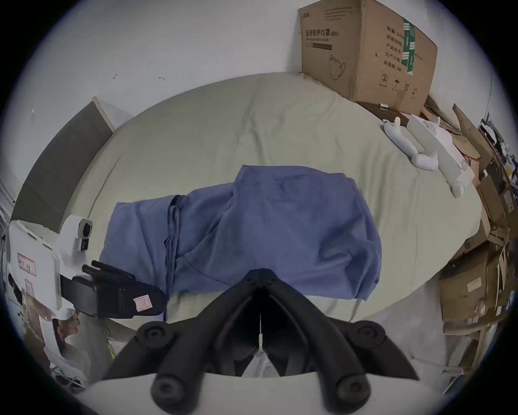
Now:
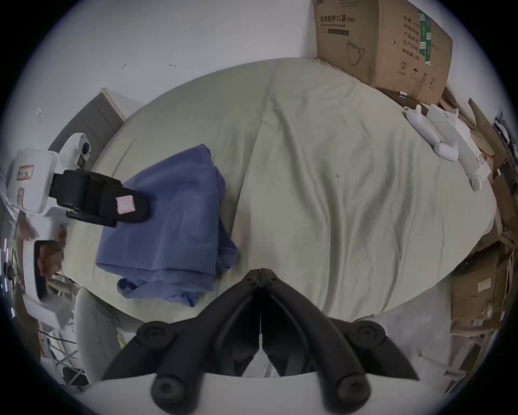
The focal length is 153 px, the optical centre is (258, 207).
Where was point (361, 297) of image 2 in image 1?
[329, 308]
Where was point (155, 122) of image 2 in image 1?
[141, 138]
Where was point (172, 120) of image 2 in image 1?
[157, 137]
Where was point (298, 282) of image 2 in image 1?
hidden
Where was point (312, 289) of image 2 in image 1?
hidden
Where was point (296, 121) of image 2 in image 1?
[271, 142]
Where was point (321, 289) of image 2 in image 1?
hidden
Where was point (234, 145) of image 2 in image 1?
[213, 166]
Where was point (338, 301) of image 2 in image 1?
hidden
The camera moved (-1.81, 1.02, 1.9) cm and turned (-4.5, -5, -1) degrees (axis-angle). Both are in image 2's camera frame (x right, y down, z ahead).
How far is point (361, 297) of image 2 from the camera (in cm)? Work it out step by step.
Same point in image 1: (329, 308)
Lens distortion: too large to triangulate
Estimated depth ≈ 12.2 cm
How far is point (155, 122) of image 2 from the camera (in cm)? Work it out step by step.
Same point in image 1: (141, 138)
Lens distortion: too large to triangulate
Estimated depth ≈ 43.0 cm
